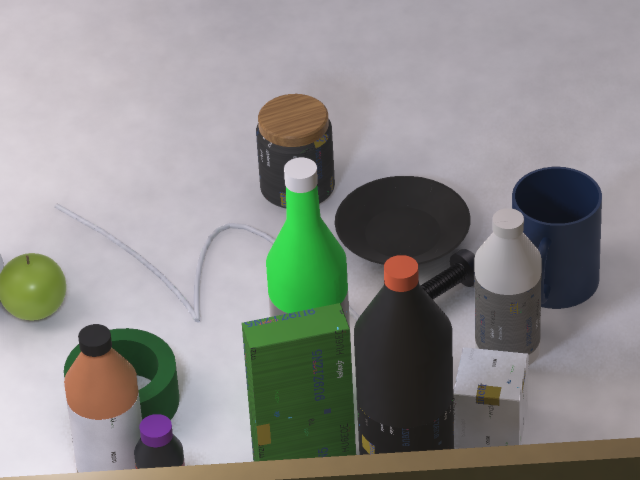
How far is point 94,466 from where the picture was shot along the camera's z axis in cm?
262.4

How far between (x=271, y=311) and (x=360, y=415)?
0.172 meters

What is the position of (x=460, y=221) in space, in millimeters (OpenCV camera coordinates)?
(147, -19, 2906)

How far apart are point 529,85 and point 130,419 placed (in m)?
0.729

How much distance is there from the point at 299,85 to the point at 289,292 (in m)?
0.558

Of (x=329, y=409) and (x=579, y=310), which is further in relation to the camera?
(x=579, y=310)

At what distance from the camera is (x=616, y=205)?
2.939 meters

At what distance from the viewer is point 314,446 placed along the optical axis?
2631 mm

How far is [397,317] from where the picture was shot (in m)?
2.433

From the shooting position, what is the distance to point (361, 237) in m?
2.909

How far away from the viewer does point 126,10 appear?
3228 millimetres

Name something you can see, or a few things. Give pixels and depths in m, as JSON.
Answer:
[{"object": "box", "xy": [490, 398], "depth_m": 2.634}]

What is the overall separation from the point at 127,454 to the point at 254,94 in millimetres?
615

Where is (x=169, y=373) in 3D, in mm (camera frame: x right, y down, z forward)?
(-147, 130, 2712)

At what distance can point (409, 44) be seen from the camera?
3.158 metres

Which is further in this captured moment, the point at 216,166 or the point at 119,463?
the point at 216,166

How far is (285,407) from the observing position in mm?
2587

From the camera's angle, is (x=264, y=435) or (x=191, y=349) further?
(x=191, y=349)
